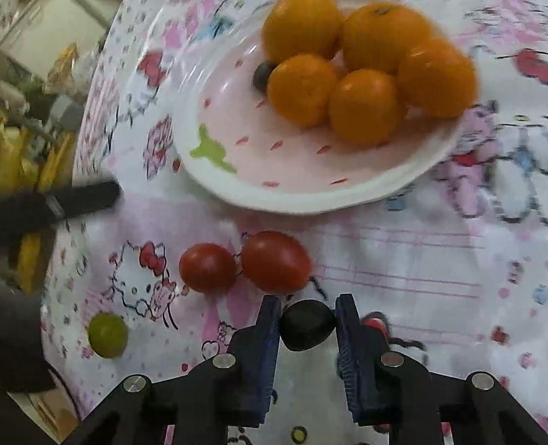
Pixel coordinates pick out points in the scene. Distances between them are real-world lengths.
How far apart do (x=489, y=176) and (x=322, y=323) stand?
0.357ft

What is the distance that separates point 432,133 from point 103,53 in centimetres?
43.4

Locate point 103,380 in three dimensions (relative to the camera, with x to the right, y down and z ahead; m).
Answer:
(-0.131, 0.115, 0.175)

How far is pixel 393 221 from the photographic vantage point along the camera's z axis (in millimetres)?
142

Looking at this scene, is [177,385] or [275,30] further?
[275,30]

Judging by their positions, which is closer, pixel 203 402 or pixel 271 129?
pixel 203 402

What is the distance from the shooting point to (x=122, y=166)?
222mm

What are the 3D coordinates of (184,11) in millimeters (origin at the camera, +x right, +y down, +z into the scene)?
(-111, -242, 274)

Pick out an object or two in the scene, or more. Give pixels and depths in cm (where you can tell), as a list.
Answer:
- dark grape (263,77)
- green grape (107,335): 17.0 cm

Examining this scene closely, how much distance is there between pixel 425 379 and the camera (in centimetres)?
6.1

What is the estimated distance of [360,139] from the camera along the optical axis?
15.4 centimetres

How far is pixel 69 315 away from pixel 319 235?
219 mm

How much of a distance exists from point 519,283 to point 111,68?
48.6cm

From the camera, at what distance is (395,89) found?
13.5 centimetres

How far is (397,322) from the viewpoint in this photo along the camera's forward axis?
12.6 centimetres

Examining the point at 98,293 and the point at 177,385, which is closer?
the point at 177,385

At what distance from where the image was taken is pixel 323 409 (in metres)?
0.123

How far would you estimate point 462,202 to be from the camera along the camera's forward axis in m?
0.124
